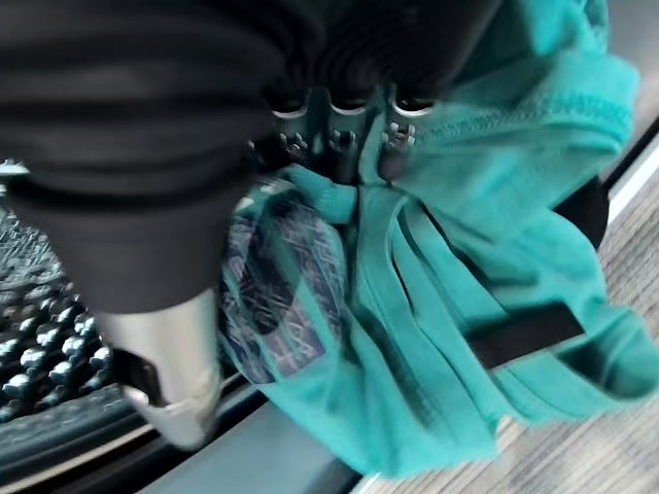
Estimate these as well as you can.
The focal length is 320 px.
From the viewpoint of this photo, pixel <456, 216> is 10.2 cm away.
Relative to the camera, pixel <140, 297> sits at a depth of 6.5 cm.
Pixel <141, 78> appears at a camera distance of 4.4 cm.
